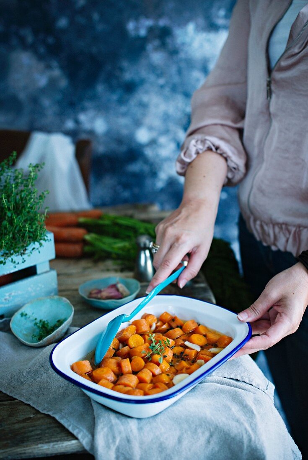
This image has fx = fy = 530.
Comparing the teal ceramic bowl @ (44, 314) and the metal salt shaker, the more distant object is the metal salt shaker.
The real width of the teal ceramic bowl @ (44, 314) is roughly 10.6 cm.
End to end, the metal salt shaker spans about 9.2 cm.
